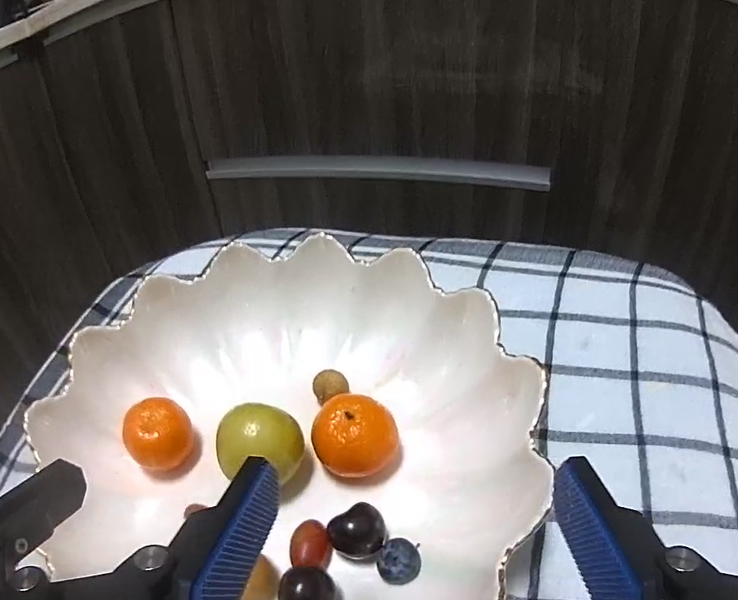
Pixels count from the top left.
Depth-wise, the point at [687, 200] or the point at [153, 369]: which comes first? The point at [153, 369] is closest.
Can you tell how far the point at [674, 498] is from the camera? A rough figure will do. 21 centimetres, roughly.
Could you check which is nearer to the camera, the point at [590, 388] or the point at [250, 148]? The point at [590, 388], it seems.
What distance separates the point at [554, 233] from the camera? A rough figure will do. Estimated at 70 centimetres.
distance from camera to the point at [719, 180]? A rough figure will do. It's roughly 55 centimetres from the lens.
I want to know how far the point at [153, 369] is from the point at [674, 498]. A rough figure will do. I get 33 centimetres.
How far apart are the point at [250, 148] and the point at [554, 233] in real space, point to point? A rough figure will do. Straight line: 51 centimetres.
